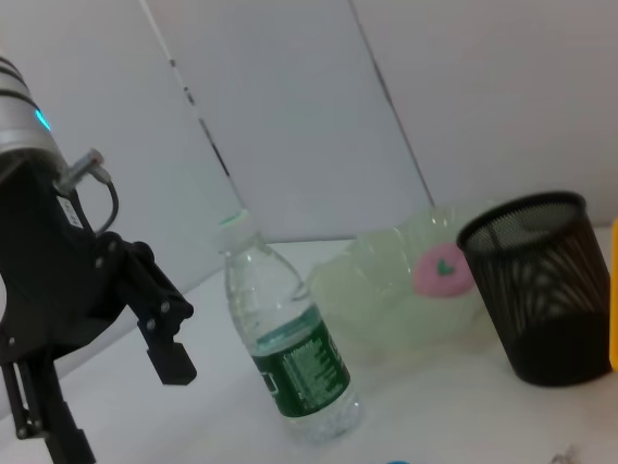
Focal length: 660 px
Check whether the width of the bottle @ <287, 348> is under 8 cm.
yes
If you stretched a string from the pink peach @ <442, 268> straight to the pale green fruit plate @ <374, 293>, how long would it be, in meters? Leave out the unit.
0.104
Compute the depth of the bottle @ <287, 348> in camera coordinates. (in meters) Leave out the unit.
0.457
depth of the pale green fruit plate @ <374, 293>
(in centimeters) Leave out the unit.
65.4
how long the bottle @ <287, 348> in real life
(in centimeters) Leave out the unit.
17.4
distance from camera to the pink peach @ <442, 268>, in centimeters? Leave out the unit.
56.7
